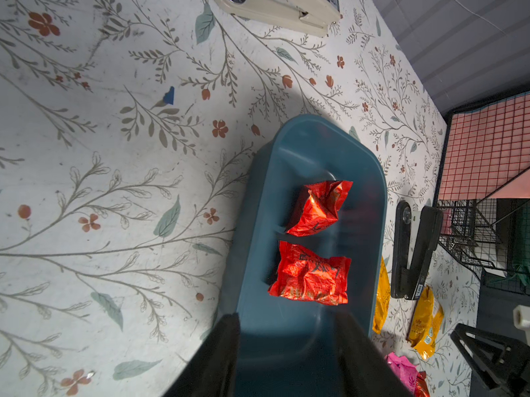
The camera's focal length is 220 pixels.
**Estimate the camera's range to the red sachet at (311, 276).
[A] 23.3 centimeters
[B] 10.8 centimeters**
A

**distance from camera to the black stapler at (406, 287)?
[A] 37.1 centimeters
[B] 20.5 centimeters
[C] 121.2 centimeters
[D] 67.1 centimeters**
A

